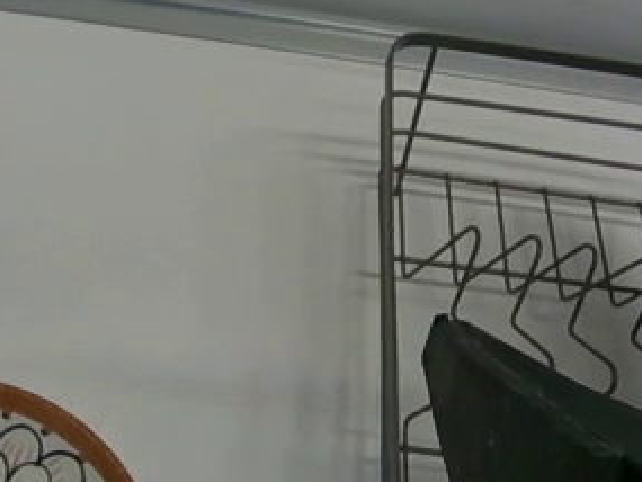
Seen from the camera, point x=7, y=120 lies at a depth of 517 millimeters.
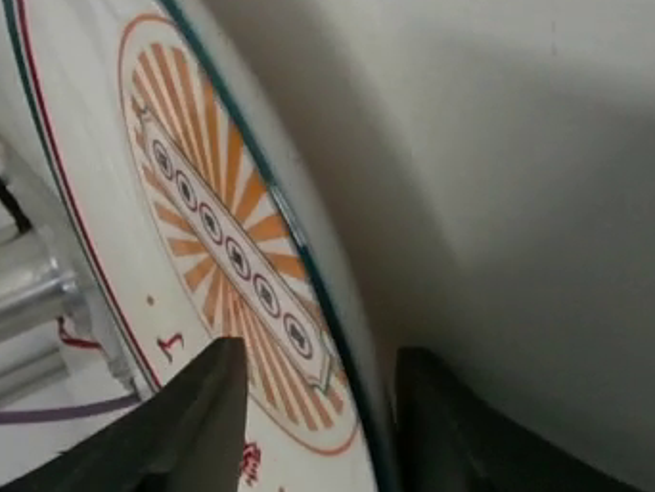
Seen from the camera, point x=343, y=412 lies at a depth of 157 millimeters.
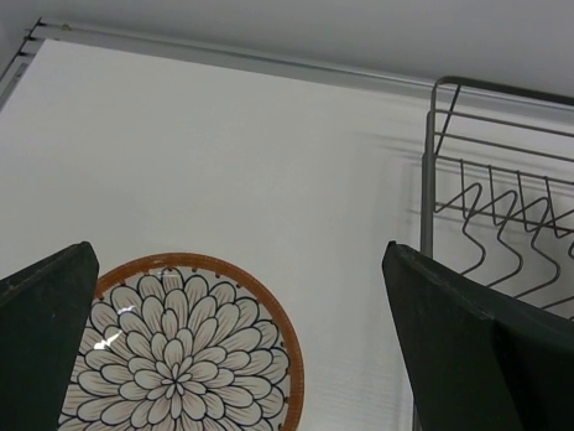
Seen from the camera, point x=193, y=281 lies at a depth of 422 millimeters.
